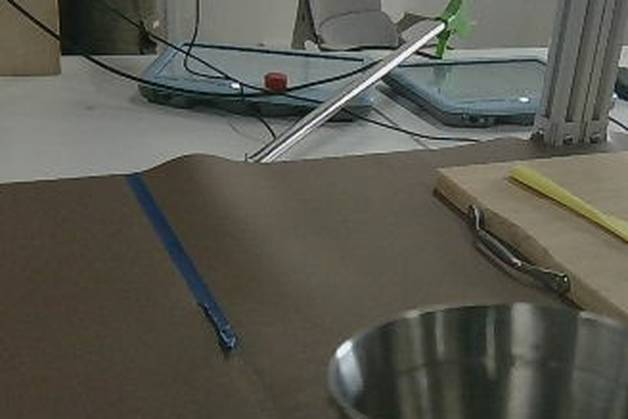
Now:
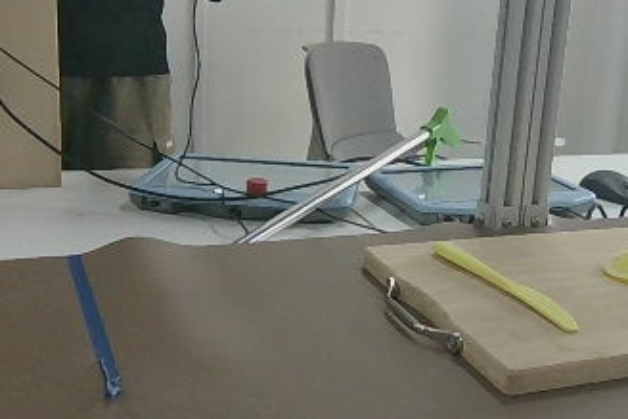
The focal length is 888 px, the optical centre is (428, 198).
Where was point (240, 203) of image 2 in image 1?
[260, 100]
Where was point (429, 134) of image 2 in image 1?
[445, 26]
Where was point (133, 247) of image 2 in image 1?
[195, 166]
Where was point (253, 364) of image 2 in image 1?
[361, 307]
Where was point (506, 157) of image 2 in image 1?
[571, 70]
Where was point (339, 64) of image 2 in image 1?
out of view
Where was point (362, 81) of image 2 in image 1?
out of view
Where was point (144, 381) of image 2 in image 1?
[256, 328]
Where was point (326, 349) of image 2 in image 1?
[429, 288]
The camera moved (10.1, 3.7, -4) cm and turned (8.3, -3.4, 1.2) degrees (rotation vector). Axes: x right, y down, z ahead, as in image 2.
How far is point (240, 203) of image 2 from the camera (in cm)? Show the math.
Same point in image 1: (260, 100)
Lens distortion: small
With the camera's turn undone = (260, 100) rotated by (-8.3, 3.4, -1.2) degrees = (314, 232)
Shift in x = 314 - 240 = 74 px
Pixels from centre = 314 - 428 = -114 px
Depth = (focal length × move right - pixels from centre × move ahead) / shift = (888 × 10.1 - (-114) × (-4)) / 74 = (8968.8 - 456) / 74 = 8512.8 / 74 = 115.0 cm
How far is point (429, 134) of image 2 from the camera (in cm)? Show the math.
Same point in image 1: (445, 26)
Lens distortion: small
With the camera's turn undone = (445, 26) rotated by (-8.3, 3.4, -1.2) degrees = (495, 156)
Shift in x = 495 - 429 = 66 px
Pixels from centre = 495 - 428 = 67 px
Depth = (focal length × move right - pixels from centre × move ahead) / shift = (888 × 10.1 - 67 × (-4)) / 66 = (8968.8 - (-268)) / 66 = 9236.8 / 66 = 140.0 cm
